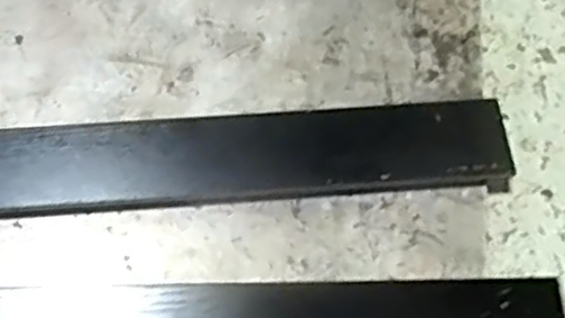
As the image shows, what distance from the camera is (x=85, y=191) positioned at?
420 millimetres

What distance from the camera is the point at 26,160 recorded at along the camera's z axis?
414mm

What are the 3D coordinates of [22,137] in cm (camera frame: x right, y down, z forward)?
(-15.5, -1.2, 41.7)

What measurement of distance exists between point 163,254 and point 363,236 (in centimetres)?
12.0

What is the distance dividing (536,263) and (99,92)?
0.952 ft

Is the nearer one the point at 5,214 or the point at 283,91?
the point at 5,214

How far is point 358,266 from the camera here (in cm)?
43.6

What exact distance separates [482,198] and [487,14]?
14.3 cm

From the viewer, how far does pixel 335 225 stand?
44.5 cm

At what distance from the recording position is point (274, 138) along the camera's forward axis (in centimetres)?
44.3

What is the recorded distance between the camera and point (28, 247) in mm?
414

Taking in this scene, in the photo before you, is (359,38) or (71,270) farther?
(359,38)

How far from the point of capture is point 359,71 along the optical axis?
481 millimetres

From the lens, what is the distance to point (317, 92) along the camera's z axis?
472 millimetres

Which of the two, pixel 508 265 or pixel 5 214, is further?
pixel 508 265

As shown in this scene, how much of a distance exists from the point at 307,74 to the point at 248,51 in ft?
0.137

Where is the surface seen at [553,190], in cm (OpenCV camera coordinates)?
(17.1, 1.9, 49.2)

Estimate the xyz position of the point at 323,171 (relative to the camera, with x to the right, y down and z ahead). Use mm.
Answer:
(24, 7, 440)

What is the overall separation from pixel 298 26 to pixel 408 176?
0.124m

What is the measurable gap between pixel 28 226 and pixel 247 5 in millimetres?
203

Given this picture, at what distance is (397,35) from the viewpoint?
49.3 cm
